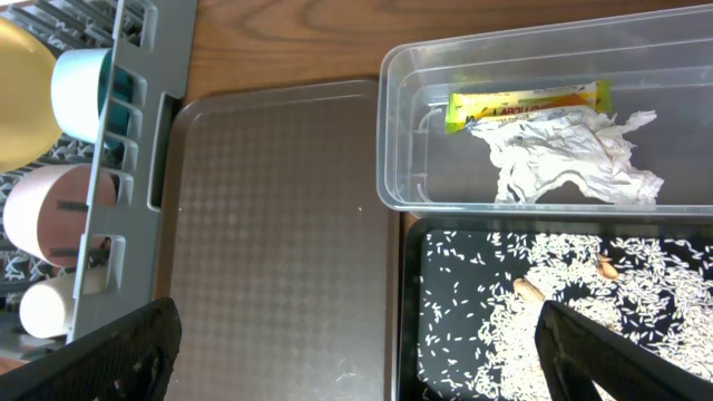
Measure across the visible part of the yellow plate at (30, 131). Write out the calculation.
Real span ~ 15.2 cm
Edges: (30, 35), (30, 160)
Span in the image = 160 - 35 = 125 px
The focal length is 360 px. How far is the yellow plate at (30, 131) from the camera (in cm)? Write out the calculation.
Depth = focal length * real span / span in the image = 360 * 15.2 / 125 = 43.8 cm
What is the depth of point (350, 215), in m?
0.38
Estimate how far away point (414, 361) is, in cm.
34.0
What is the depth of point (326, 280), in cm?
37.9
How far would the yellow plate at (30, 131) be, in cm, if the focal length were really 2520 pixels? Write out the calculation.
Depth = focal length * real span / span in the image = 2520 * 15.2 / 125 = 306.4 cm
